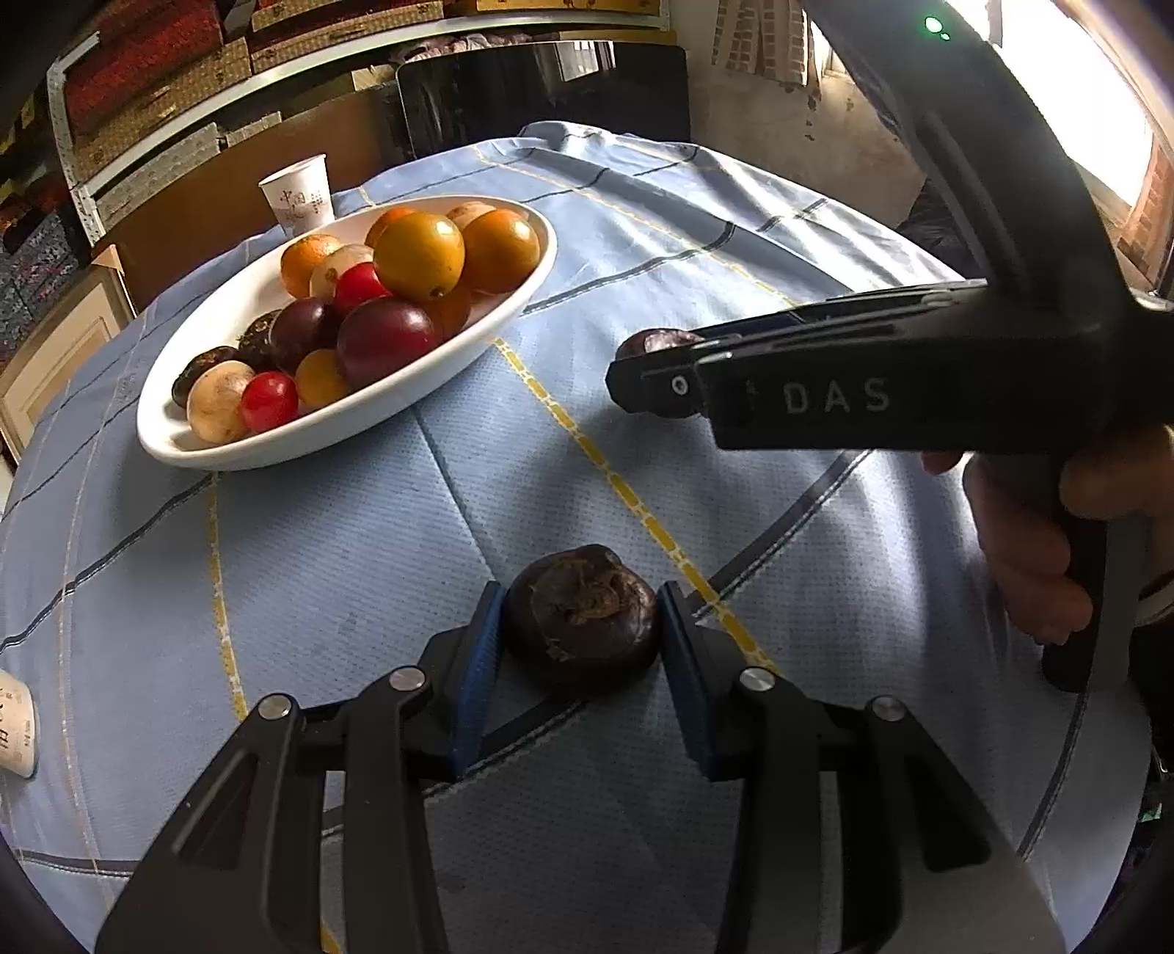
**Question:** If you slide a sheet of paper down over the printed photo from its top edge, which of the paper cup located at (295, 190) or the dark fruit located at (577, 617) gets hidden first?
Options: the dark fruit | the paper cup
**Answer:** the paper cup

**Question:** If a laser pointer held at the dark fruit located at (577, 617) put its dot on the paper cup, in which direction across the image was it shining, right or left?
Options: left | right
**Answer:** left

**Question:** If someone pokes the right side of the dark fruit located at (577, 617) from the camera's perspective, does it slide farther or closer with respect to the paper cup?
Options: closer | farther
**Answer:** closer

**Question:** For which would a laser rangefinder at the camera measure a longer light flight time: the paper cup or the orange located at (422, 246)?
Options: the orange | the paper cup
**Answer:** the paper cup

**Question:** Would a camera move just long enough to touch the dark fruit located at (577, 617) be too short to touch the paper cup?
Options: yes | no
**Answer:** yes

